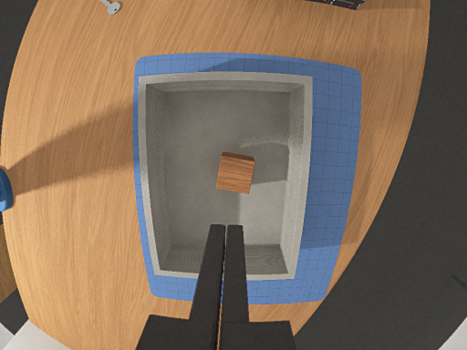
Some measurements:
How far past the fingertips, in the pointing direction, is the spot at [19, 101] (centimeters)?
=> approx. 16.2 cm
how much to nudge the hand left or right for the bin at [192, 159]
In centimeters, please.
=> left by 4.6 cm
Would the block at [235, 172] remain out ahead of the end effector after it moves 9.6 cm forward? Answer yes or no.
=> yes
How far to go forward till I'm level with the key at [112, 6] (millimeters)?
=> approx. 159 mm
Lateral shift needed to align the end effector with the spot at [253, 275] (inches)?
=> right by 1.0 in
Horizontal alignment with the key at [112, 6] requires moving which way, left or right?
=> left
